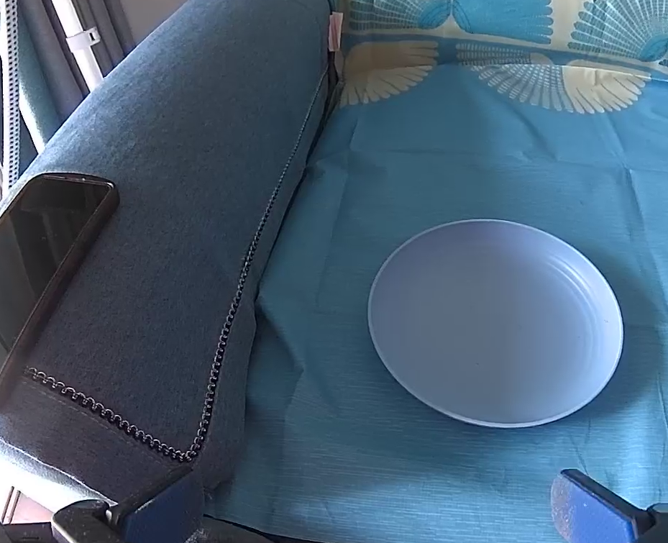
- How far does the camera sit from the blue sofa armrest at (181, 208)? Report lengths in metres.
- 0.361 meters
- Can you tell how far pixel (279, 144) is from the camera? Report lengths in metres.
- 0.509 meters
- Find the patterned cloth and give the pixel.
- (612, 165)
- how far is it pixel (420, 262) to pixel (459, 108)
Report lengths in metres.
- 0.274 meters
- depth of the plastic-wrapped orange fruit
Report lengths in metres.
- plastic-wrapped orange fruit not visible
- How much deeper does pixel (197, 37) sit in the image than the empty pale lilac plate at (495, 323)? Report lengths in metres.
- 0.079 meters
